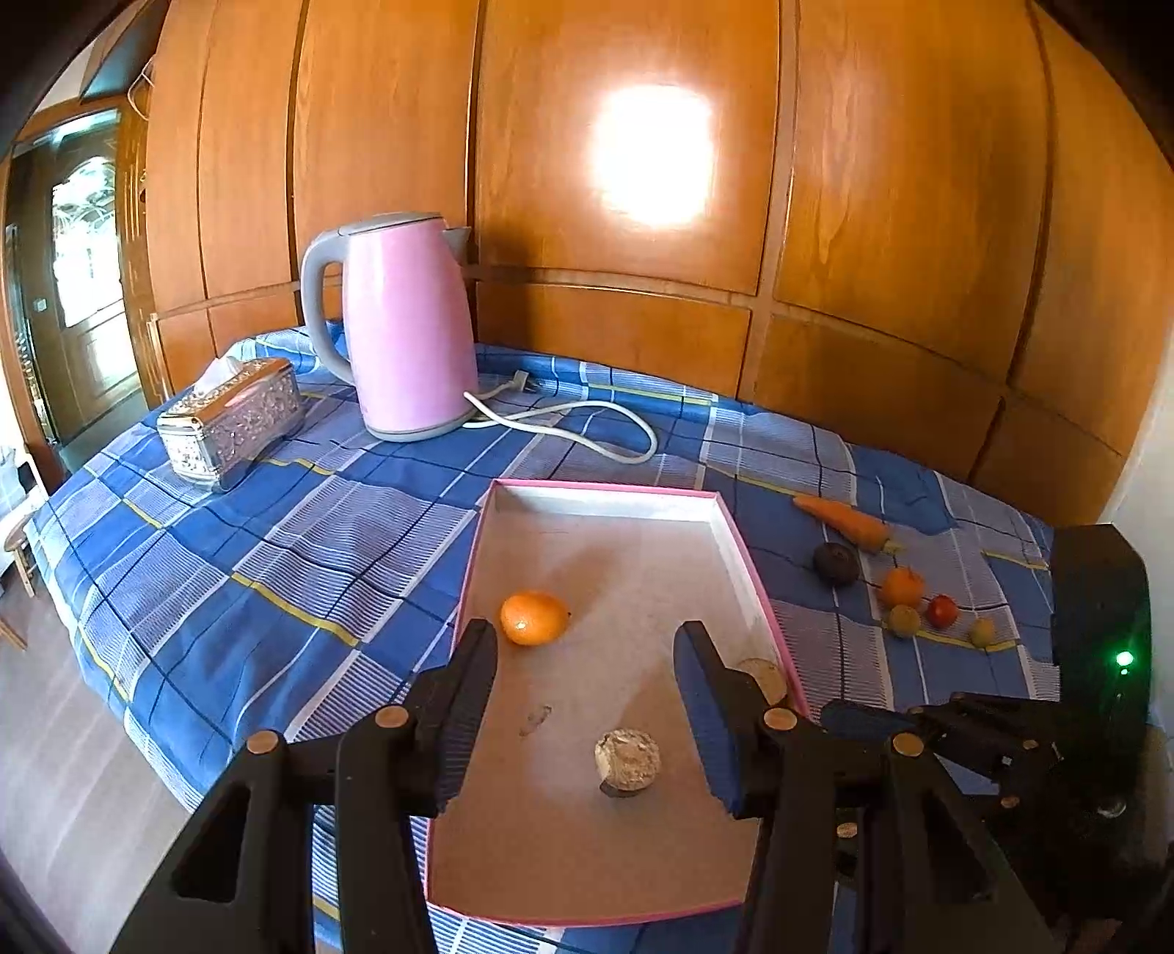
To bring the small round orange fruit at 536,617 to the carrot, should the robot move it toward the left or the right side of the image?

right

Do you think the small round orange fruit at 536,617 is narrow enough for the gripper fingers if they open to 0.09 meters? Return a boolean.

true

